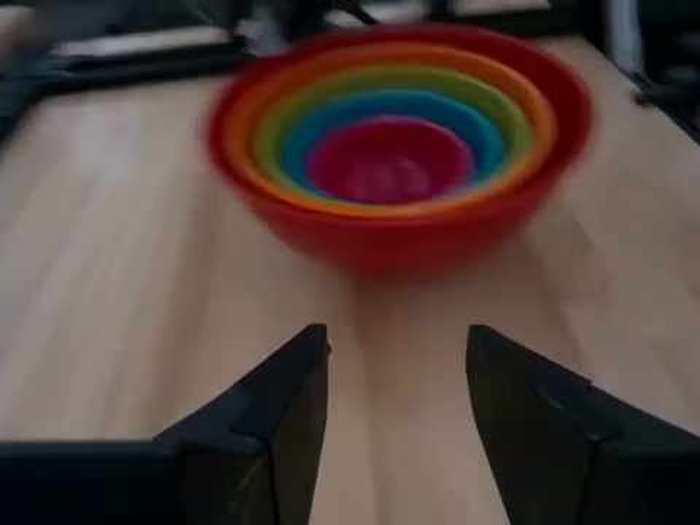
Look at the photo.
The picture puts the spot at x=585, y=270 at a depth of 340 mm.
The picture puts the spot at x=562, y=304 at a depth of 321 mm.
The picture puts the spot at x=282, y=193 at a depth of 279 mm.
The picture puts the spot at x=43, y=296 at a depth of 371 mm.
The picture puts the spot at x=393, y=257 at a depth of 263 mm.
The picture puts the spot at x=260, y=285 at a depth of 359 mm.
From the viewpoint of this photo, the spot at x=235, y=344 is 323 mm away.
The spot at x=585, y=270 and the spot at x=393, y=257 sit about 168 mm from each other.
